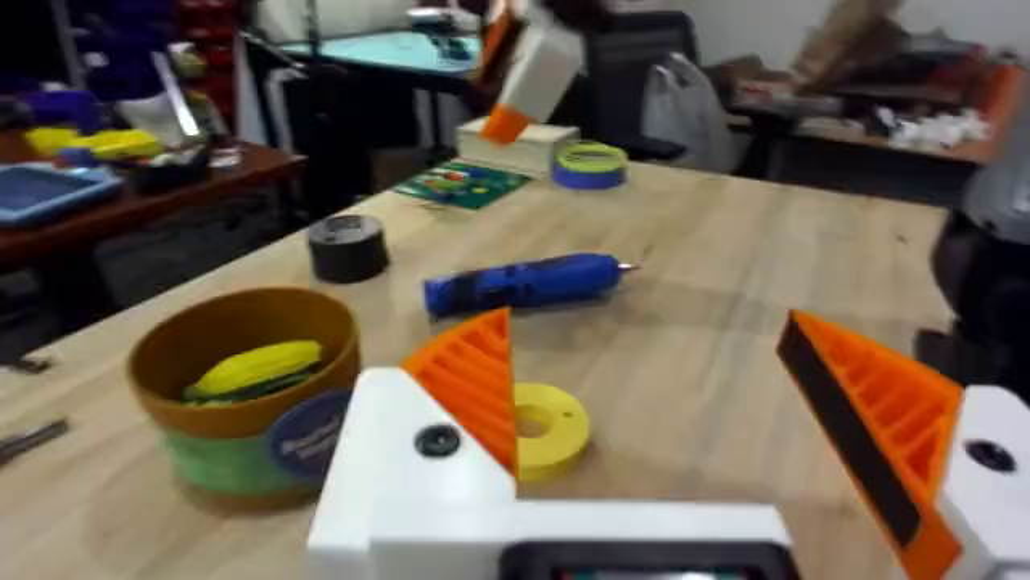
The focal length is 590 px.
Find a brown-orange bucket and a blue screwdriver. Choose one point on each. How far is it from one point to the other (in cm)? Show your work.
Brown-orange bucket: at (245, 422), depth ~ 32.7 cm
Blue screwdriver: at (523, 282), depth ~ 57.8 cm
Difference in the image plane ~ 18.1 cm
Depth difference = 57.8 - 32.7 = 25.1 cm
Straight-line distance = sqrt(difference in the image plane**2 + depth difference**2) = sqrt(18.1**2 + 25.1**2) = 30.9 cm
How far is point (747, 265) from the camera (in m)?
0.68
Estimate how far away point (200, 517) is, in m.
0.38
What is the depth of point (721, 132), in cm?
162.8
